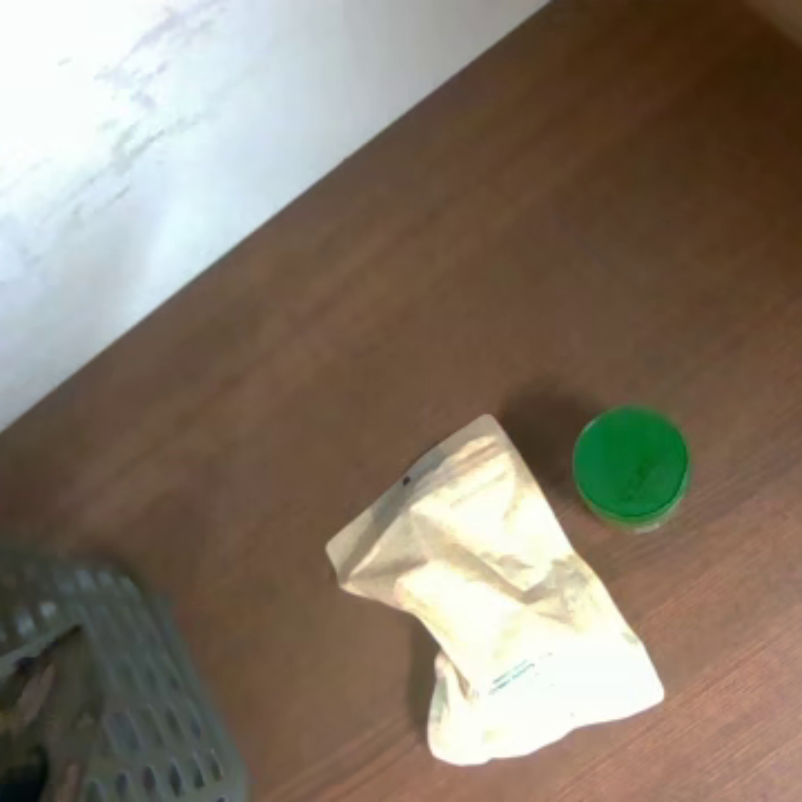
forward gap from the fingertips along the tool axis to the green-lidded jar: 30 centimetres
end effector to the white pouch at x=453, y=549 axial: 32 centimetres
the green-lidded jar side-to-side offset relative to the gripper: 9 centimetres right
L/R offset from the jaws to the white pouch: 2 centimetres left
